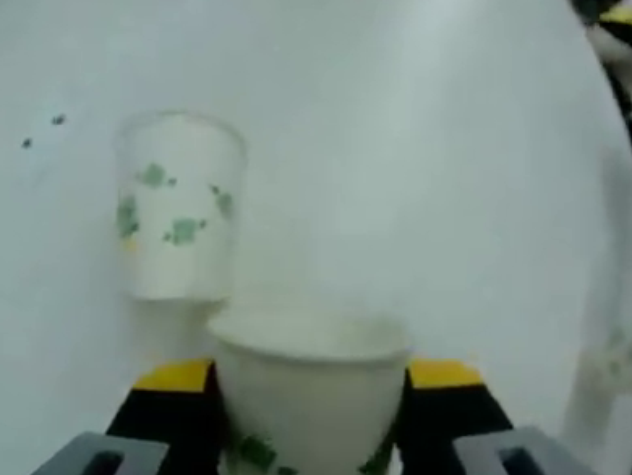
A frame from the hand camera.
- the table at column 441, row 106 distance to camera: 271mm
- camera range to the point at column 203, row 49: 257mm
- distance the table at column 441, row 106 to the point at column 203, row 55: 211mm
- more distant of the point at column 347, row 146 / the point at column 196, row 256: the point at column 347, row 146
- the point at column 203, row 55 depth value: 254mm
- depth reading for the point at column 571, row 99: 331mm
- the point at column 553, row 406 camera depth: 184mm
